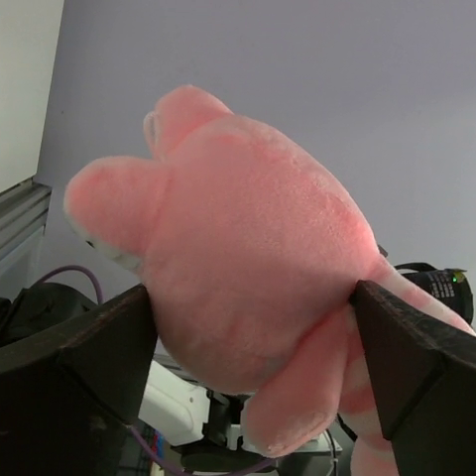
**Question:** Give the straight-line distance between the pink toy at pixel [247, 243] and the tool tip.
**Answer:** ~2.6 cm

